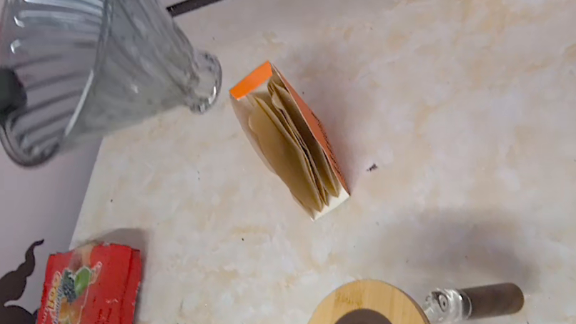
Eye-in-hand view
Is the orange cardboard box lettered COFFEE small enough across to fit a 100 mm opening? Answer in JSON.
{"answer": true}
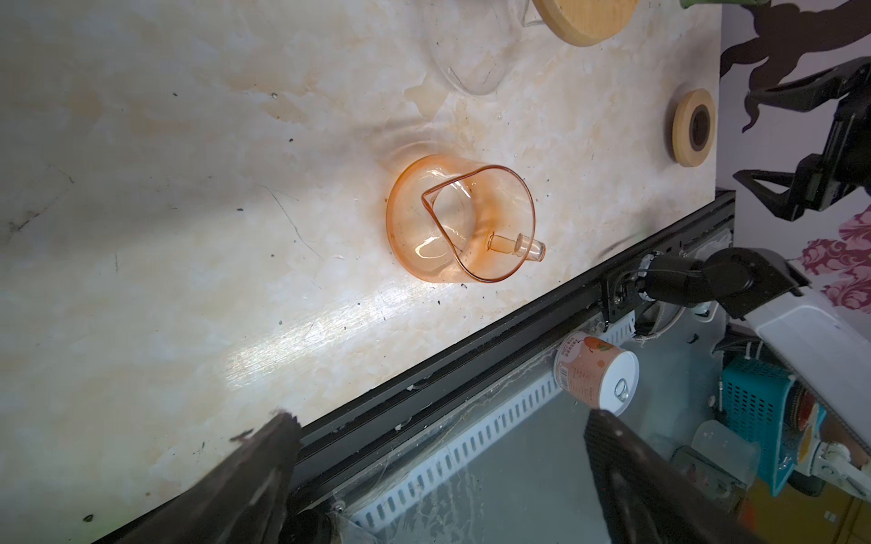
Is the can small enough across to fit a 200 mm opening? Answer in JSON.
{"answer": true}
